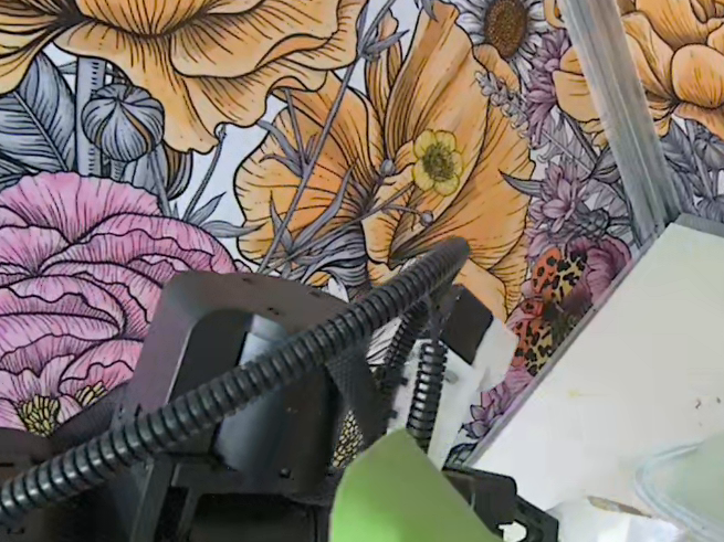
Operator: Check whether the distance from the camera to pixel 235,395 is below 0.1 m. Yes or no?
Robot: no
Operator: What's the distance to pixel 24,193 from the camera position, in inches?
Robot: approximately 23 in
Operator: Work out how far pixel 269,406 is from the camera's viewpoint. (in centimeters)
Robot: approximately 27 cm
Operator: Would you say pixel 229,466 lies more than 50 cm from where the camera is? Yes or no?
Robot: no
